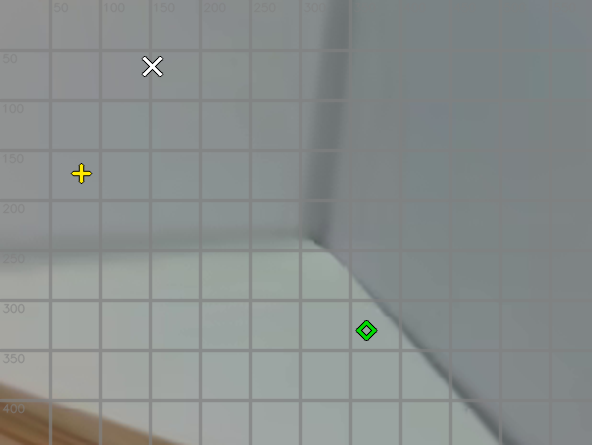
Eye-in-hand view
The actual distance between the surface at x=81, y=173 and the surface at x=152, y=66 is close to 87 mm.
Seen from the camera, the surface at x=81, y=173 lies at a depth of 798 mm.
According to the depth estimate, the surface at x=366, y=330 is 768 mm from the camera.
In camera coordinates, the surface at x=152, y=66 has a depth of 780 mm.
